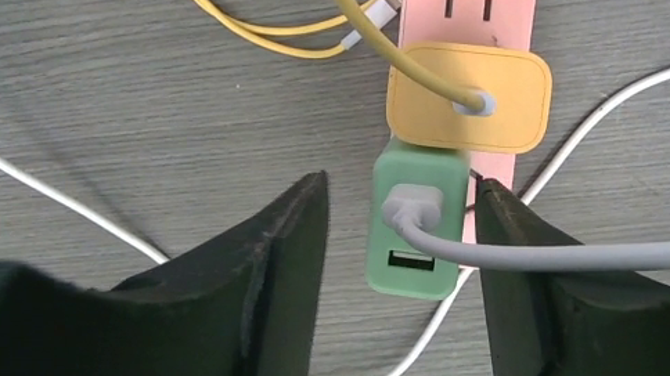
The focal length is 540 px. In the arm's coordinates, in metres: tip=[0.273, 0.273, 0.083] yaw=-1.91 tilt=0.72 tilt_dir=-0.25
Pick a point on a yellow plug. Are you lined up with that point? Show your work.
Yellow plug: pixel (467, 96)
Where the gripper would land if lowered vertically: (400, 190)
Gap right in the image ≈ 0.017 m
Gap up in the image ≈ 0.028 m
Image right, in the arm's axes = (cos(yaw), sin(yaw)) = (cos(-1.91), sin(-1.91)) = (-0.333, -0.943)
Image up, in the arm's axes = (-sin(yaw), cos(yaw)) = (0.943, -0.333)
Move = gap right * image right + gap up * image up = 0.017 * (-0.333, -0.943) + 0.028 * (0.943, -0.333) = (0.021, -0.025) m
Target = tip + move = (0.273, 0.273) + (0.021, -0.025) = (0.294, 0.248) m
Distance to move = sqrt(0.021^2 + (-0.025)^2) = 0.033 m
Lined up (within 0.02 m)? 0.033 >= 0.02, so no
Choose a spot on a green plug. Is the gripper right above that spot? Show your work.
Green plug: pixel (407, 263)
Where the gripper would land if lowered vertically: (400, 190)
Gap right in the image ≈ 0.003 m
Gap up in the image ≈ -0.019 m
Image right, in the arm's axes = (cos(yaw), sin(yaw)) = (cos(-1.91), sin(-1.91)) = (-0.333, -0.943)
Image up, in the arm's axes = (-sin(yaw), cos(yaw)) = (0.943, -0.333)
Move = gap right * image right + gap up * image up = 0.003 * (-0.333, -0.943) + (-0.019) * (0.943, -0.333) = (-0.019, 0.003) m
Target = tip + move = (0.273, 0.273) + (-0.019, 0.003) = (0.254, 0.276) m
Distance to move = sqrt((-0.019)^2 + 0.003^2) = 0.019 m
Lined up (within 0.02 m)? 0.019 < 0.02, so yes
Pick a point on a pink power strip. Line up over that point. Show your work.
Pink power strip: pixel (461, 8)
Where the gripper would land if lowered vertically: (400, 190)
Gap right in the image ≈ 0.016 m
Gap up in the image ≈ 0.051 m
Image right, in the arm's axes = (cos(yaw), sin(yaw)) = (cos(-1.91), sin(-1.91)) = (-0.333, -0.943)
Image up, in the arm's axes = (-sin(yaw), cos(yaw)) = (0.943, -0.333)
Move = gap right * image right + gap up * image up = 0.016 * (-0.333, -0.943) + 0.051 * (0.943, -0.333) = (0.043, -0.032) m
Target = tip + move = (0.273, 0.273) + (0.043, -0.032) = (0.316, 0.241) m
Distance to move = sqrt(0.043^2 + (-0.032)^2) = 0.054 m
Lined up before moving (within 0.02 m)? 0.054 >= 0.02, so no
